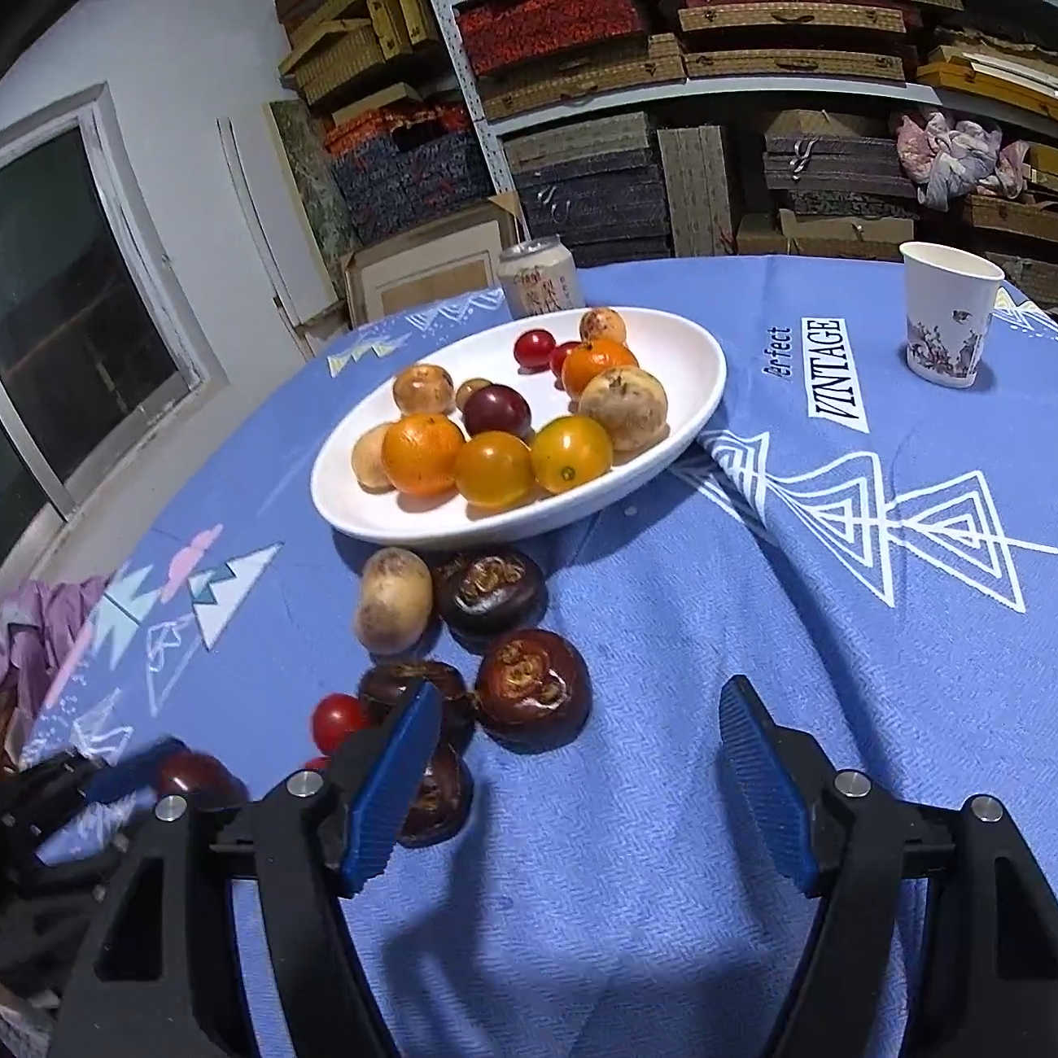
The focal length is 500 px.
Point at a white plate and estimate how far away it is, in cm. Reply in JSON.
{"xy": [666, 343], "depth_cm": 30.5}
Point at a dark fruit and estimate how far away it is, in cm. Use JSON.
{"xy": [531, 688], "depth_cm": 15.9}
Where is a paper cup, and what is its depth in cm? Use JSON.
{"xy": [951, 288], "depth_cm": 19.8}
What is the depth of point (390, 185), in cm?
118.7
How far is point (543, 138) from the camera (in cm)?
97.8
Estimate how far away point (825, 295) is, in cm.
36.7
